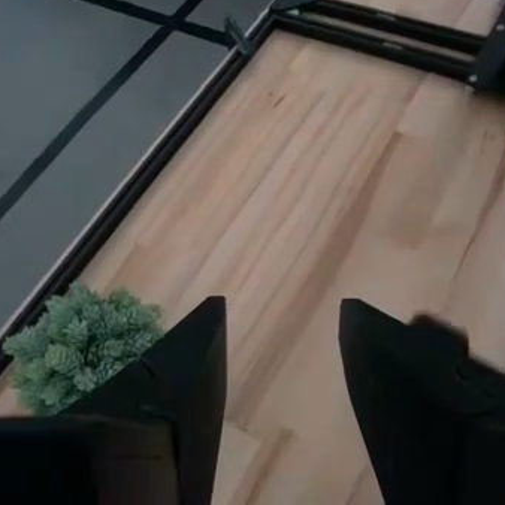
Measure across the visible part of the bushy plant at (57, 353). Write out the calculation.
Physical span ≈ 13.3 cm
Edges: (13, 385), (135, 299)
Apparent span = sqrt((135 - 13)^2 + (385 - 299)^2) = 149 px
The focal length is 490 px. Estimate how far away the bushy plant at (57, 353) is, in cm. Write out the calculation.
Depth = focal length * physical span / apparent span = 490 * 13.3 / 149 = 43.7 cm
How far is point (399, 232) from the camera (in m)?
0.579
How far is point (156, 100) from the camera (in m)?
1.961
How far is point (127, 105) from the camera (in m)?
1.974
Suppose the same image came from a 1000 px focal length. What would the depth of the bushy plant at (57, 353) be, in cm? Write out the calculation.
Depth = focal length * physical span / apparent span = 1000 * 13.3 / 149 = 89.3 cm
